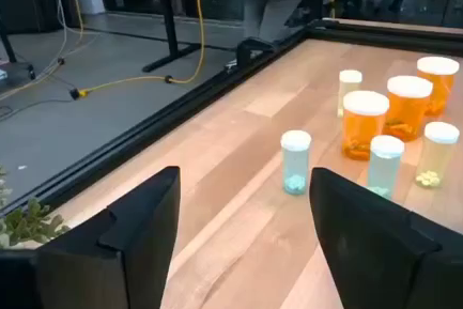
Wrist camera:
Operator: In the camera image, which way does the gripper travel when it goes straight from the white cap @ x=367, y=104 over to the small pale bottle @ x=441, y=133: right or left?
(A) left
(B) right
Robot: (B)
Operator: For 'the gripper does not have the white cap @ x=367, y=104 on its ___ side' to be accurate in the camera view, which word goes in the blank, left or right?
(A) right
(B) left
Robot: (B)
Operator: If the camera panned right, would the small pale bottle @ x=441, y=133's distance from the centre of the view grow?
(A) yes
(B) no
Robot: (B)
